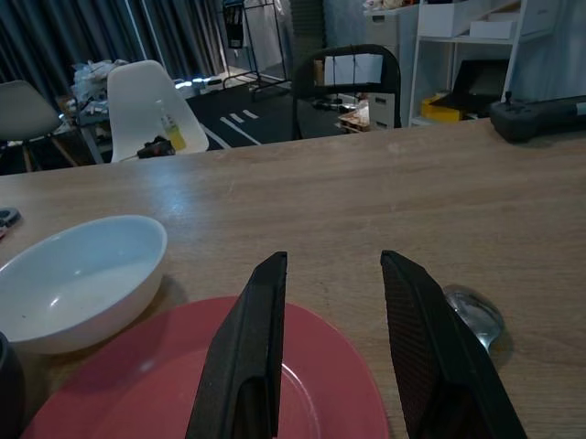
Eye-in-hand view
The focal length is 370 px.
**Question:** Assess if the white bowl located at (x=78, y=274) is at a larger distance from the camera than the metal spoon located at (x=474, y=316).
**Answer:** Yes

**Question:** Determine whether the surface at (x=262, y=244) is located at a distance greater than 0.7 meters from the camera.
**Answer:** No

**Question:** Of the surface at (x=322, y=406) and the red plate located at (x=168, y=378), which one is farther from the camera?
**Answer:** The red plate located at (x=168, y=378)

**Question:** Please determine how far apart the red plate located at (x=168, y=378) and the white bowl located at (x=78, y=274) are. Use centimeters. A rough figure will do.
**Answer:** 17 centimeters

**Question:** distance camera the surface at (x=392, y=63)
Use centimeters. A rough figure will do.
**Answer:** 131 centimeters

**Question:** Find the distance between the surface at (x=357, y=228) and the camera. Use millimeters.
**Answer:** 385 millimeters

